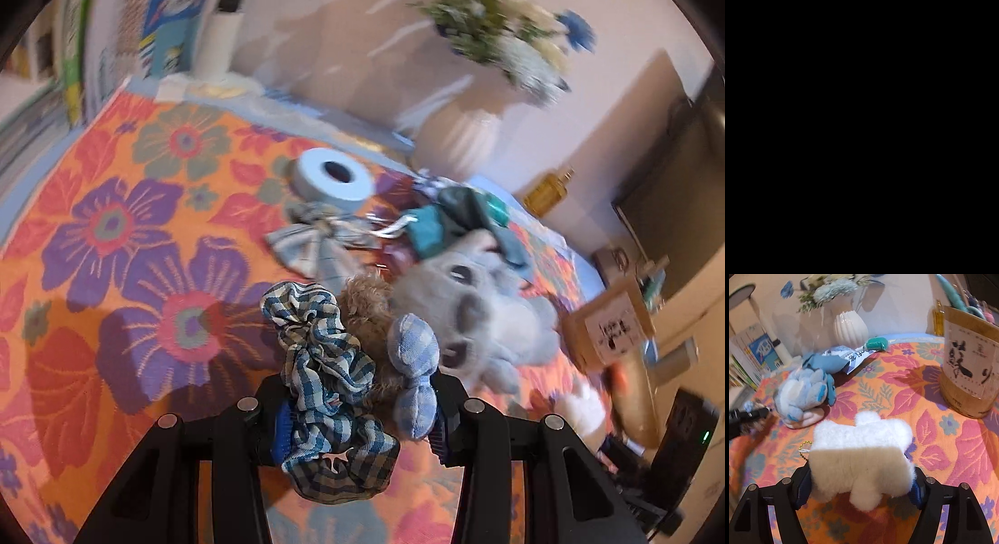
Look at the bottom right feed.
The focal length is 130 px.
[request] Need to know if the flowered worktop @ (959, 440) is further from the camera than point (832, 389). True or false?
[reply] False.
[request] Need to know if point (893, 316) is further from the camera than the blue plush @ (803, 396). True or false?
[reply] True.
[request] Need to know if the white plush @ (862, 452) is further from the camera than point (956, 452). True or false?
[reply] False.
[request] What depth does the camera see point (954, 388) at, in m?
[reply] 0.124 meters.
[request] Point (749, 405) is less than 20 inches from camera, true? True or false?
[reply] True.
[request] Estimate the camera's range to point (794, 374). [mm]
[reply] 197 millimeters.
